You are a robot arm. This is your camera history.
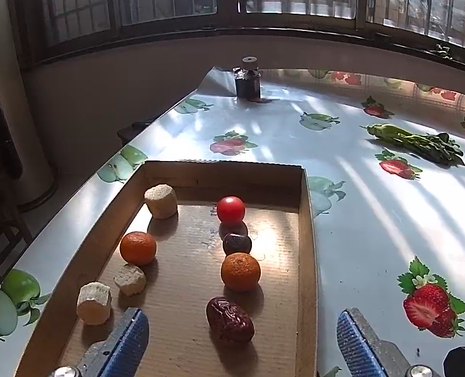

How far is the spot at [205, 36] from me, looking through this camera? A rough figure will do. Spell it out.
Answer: One hundred twenty-five centimetres.
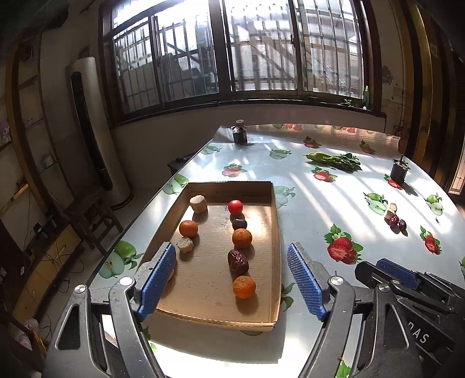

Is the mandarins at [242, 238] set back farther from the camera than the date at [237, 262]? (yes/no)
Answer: Yes.
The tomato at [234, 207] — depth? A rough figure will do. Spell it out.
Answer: Thirty-four centimetres.
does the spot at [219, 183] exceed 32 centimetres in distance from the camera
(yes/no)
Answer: Yes.
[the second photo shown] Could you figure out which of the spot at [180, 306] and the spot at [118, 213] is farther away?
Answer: The spot at [118, 213].
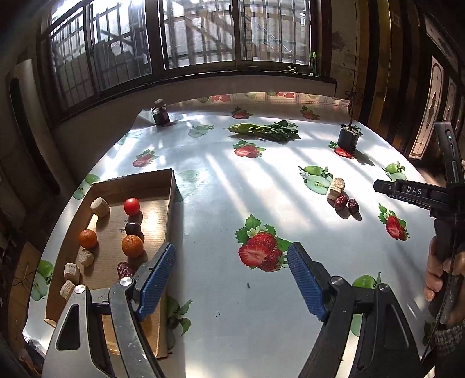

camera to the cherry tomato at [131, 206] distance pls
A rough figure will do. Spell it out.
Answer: Twenty-six centimetres.
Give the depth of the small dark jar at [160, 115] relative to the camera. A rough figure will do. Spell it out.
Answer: Fifty-six centimetres.
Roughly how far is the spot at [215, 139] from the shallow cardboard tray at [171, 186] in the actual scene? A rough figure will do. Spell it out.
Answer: Twenty-three centimetres.
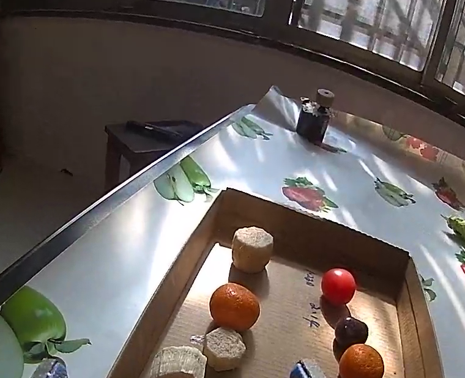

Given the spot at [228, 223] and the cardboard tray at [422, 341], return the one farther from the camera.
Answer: The spot at [228, 223].
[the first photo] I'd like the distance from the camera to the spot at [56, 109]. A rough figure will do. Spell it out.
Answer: One hundred sixty-two centimetres.
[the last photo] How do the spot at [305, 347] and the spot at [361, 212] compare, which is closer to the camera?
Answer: The spot at [305, 347].
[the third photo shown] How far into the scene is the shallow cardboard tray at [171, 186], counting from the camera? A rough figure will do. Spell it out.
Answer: Twenty-seven centimetres.
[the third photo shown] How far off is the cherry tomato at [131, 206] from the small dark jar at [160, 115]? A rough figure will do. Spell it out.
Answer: Forty-four centimetres.
